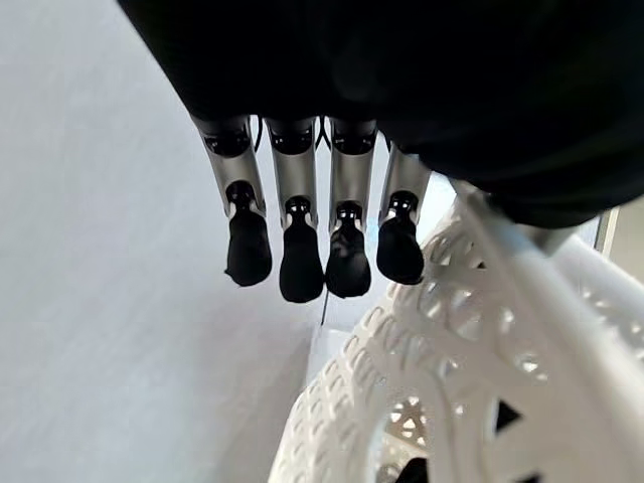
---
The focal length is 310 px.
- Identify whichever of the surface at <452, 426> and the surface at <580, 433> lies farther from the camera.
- the surface at <452, 426>
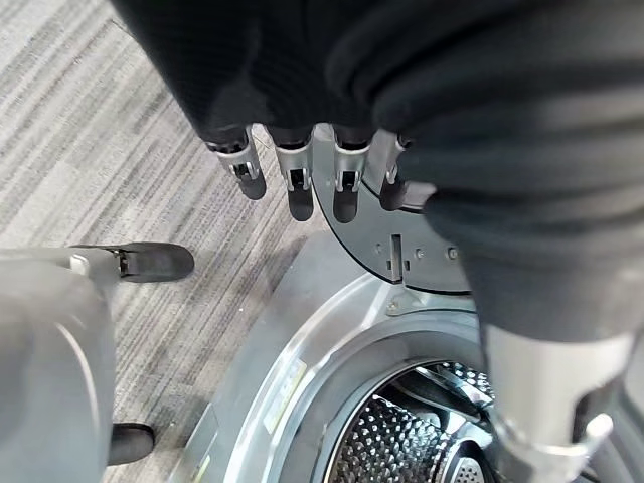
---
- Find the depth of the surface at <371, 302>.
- 39.1 cm
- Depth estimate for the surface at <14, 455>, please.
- 15.0 cm
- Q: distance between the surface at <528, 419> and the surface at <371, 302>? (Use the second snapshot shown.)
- 30.6 cm
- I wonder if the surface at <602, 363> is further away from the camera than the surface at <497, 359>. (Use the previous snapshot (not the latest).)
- no
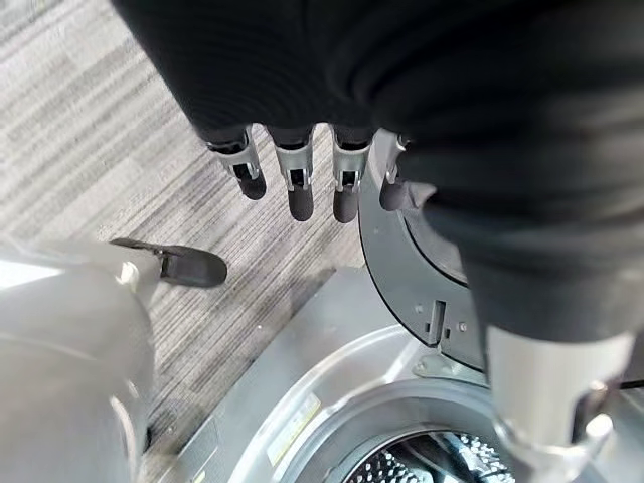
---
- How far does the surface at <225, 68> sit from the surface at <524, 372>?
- 9.8 cm
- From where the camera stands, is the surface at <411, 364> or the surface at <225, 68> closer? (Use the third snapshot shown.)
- the surface at <225, 68>
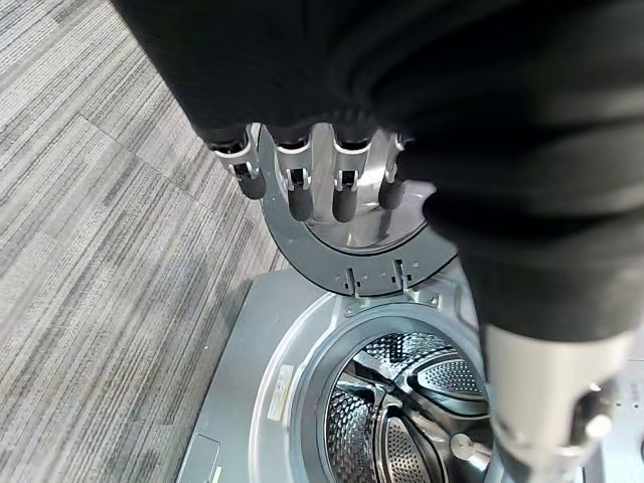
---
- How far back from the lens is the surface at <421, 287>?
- 50.1 cm
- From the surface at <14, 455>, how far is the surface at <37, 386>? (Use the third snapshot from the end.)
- 3.2 cm
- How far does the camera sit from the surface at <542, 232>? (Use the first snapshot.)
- 8.9 cm
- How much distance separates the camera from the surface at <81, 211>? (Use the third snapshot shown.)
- 48.1 cm
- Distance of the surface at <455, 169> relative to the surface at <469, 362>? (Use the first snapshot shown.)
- 6.7 cm
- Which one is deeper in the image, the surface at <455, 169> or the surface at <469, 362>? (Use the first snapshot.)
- the surface at <469, 362>
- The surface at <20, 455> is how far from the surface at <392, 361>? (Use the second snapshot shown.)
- 30.2 cm
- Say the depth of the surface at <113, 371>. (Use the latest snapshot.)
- 56.2 cm
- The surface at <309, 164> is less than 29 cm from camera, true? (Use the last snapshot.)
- yes
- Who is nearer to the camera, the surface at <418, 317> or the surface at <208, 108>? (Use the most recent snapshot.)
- the surface at <208, 108>
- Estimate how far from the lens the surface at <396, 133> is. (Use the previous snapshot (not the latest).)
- 6.8 cm
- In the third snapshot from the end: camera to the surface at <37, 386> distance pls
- 16.4 cm
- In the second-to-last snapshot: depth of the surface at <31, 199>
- 45.6 cm
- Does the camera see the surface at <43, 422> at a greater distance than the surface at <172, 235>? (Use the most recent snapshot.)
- no
